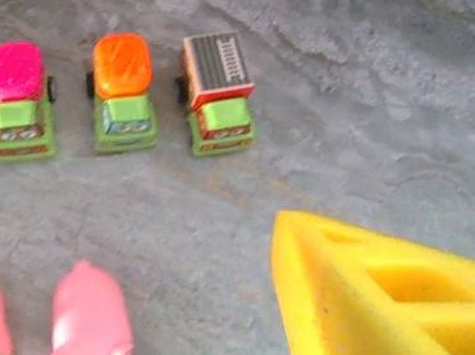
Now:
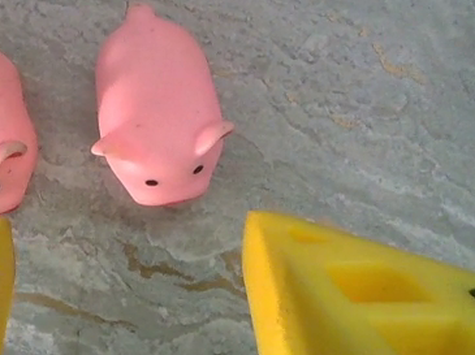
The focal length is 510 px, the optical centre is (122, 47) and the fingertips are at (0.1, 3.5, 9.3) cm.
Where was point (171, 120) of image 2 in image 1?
[96, 341]
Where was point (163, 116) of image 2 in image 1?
[92, 338]
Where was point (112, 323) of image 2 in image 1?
out of view
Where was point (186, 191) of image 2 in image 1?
out of view
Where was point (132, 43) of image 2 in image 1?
[76, 285]
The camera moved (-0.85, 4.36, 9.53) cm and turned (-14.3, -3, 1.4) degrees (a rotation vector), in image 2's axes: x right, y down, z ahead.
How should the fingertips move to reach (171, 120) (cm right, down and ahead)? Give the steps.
Match in image 1: (96, 341)
Lens distortion: small
Without the rotation = (96, 341) rotated by (14.3, 3, -1.4) degrees = (129, 190)
Shift in y = 190 - 120 = 70 px
Pixels from centre = 190 - 47 = 143 px
Depth = (focal length * move down - pixels from centre * move ahead) / shift = (510 * 4.36 - 143 * 9.53) / 70 = (2223.6 - 1362.79) / 70 = 860.81 / 70 = 12.3 cm
Right of the camera = (x - centre x) * depth / focal length = (171 - 122) * 12.3 / 510 = 1.2 cm
Down from the camera = (y - centre y) * depth / focal length = (120 - 47) * 12.3 / 510 = 1.8 cm
From the fingertips = (right, down, depth) - fingertips = (1.2, 1.8, 12.3) - (0.1, 3.5, 9.3) = (1.1, -1.7, 3.0) cm
Would the fingertips close on that exact spot? no
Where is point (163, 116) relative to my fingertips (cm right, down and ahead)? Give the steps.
Match in image 1: (92, 338)
Lens distortion: small
Without the rotation = (92, 338) rotated by (14.3, 3, -1.4) degrees = (125, 188)
Shift in y = 188 - 116 = 72 px
Pixels from centre = 188 - 47 = 141 px
Depth = (focal length * move down - pixels from centre * move ahead) / shift = (510 * 4.36 - 141 * 9.53) / 72 = (2223.6 - 1343.73) / 72 = 879.87 / 72 = 12.2 cm
Right of the camera = (x - centre x) * depth / focal length = (163 - 122) * 12.2 / 510 = 1.0 cm
Down from the camera = (y - centre y) * depth / focal length = (116 - 47) * 12.2 / 510 = 1.7 cm
From the fingertips = (right, down, depth) - fingertips = (1.0, 1.7, 12.2) - (0.1, 3.5, 9.3) = (0.9, -1.8, 2.9) cm
Would the fingertips close on that exact spot? no
